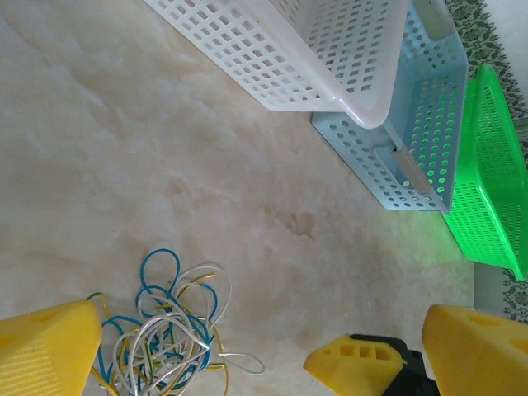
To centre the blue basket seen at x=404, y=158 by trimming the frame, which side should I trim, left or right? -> Left.
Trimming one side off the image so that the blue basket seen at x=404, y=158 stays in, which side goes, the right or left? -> Left.
